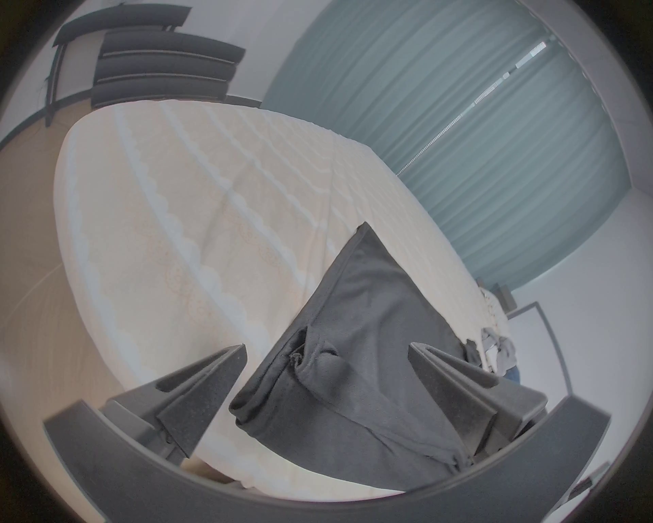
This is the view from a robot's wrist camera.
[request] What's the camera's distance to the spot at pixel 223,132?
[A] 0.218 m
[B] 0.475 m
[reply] A
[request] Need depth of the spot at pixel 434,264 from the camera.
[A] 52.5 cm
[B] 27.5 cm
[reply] A
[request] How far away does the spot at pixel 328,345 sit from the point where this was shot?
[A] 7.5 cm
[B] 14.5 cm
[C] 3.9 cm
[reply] B
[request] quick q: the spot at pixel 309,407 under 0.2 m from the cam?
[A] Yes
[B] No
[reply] A
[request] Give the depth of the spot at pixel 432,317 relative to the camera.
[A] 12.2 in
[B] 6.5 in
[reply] A
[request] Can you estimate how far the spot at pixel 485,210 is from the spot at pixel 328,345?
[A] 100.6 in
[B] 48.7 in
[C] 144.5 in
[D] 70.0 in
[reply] D
